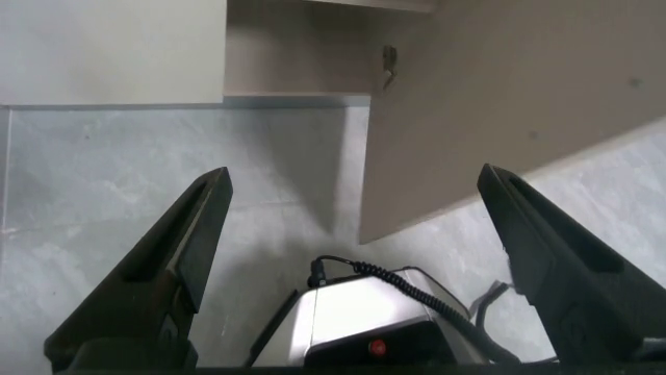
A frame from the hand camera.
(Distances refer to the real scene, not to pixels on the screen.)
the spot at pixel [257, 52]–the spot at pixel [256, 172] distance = 29.0 centimeters
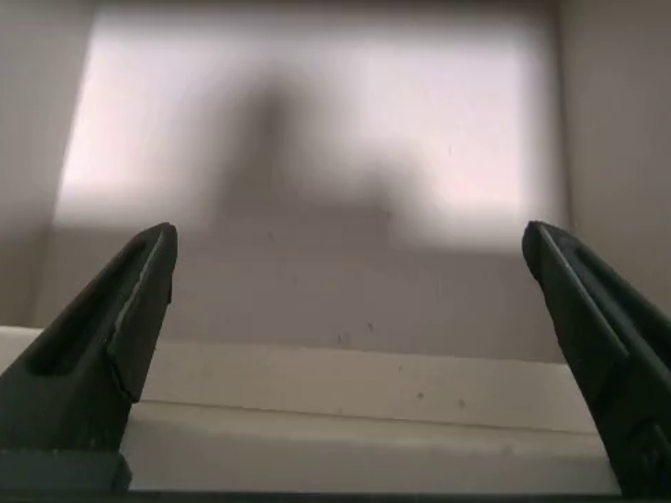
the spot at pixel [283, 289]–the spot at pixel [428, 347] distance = 10.7 centimeters
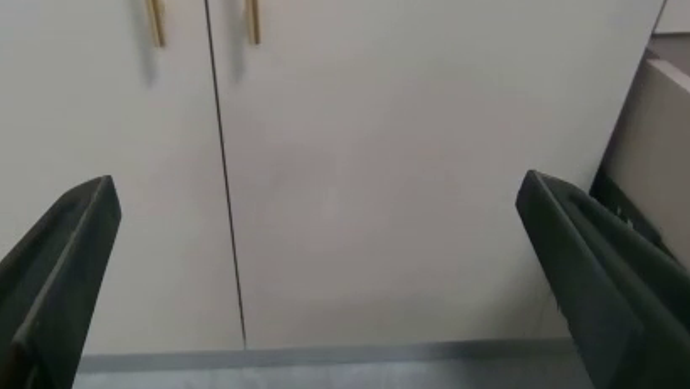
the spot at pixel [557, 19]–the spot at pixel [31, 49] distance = 46.4 centimeters
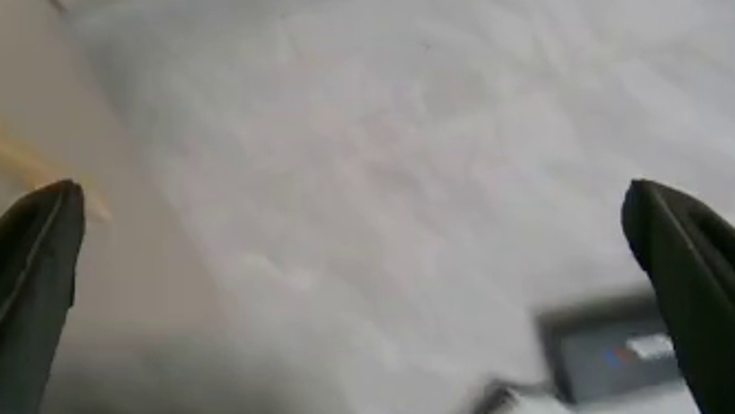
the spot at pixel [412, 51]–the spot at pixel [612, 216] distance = 30.4 centimeters
